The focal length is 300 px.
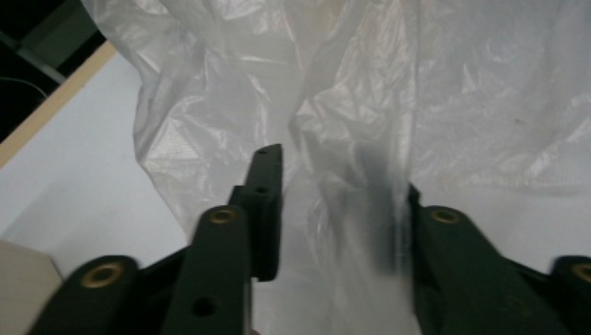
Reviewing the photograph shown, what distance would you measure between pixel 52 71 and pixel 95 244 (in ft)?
4.93

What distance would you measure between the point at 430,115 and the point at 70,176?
291 mm

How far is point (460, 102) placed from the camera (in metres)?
0.17

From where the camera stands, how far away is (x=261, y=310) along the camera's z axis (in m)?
0.15

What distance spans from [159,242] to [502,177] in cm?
20.2

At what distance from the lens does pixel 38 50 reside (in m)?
1.28

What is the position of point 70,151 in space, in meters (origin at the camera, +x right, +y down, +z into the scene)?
(-0.210, -0.015, 0.281)

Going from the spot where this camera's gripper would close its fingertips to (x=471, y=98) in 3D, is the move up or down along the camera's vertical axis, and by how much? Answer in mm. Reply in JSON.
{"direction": "up", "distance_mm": 45}

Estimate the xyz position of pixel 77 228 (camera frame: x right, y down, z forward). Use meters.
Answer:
(-0.166, 0.047, 0.229)

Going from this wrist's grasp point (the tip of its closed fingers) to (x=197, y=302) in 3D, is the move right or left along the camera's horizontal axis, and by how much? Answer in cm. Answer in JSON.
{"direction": "left", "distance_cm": 2.7}

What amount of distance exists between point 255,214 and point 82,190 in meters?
0.24

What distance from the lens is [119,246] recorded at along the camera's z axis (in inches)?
8.14

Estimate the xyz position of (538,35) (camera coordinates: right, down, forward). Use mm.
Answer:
(139, -75, 170)

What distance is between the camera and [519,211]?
137mm

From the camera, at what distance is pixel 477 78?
0.17 meters

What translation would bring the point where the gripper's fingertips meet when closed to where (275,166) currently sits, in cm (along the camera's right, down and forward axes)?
(-1.7, -0.7, -1.7)

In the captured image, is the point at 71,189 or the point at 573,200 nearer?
the point at 573,200

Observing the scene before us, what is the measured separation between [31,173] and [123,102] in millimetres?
110

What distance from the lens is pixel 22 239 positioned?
0.24m

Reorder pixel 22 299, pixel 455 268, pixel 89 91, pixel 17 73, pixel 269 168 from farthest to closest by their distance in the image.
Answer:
1. pixel 17 73
2. pixel 89 91
3. pixel 22 299
4. pixel 269 168
5. pixel 455 268

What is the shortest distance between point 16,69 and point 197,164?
160.7 cm

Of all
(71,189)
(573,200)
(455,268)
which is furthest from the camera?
(71,189)

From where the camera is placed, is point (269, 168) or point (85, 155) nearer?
point (269, 168)

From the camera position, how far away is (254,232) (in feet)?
0.26

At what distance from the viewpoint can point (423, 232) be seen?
0.224ft

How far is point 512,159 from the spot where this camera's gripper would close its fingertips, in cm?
10.3
